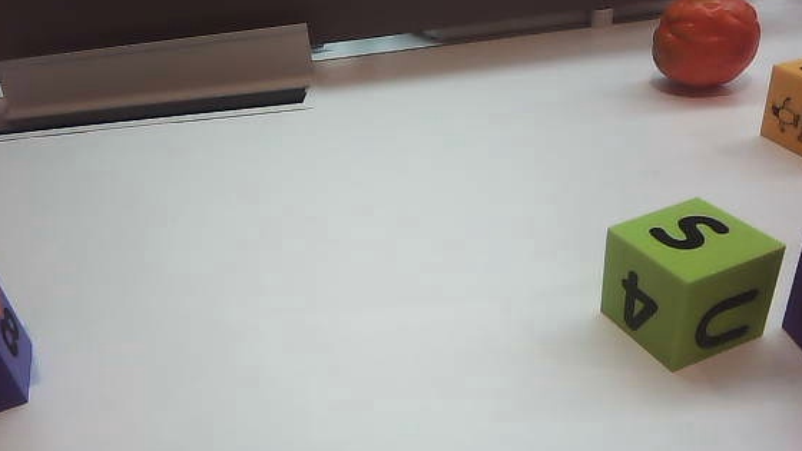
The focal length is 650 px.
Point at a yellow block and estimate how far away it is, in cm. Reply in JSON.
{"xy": [788, 106], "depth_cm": 43.0}
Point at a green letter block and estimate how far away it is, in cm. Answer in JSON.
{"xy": [689, 282], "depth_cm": 26.3}
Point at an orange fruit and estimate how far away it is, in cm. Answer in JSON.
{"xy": [705, 37], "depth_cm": 49.6}
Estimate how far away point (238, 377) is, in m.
0.327
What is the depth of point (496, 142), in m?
0.510
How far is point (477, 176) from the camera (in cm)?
46.9
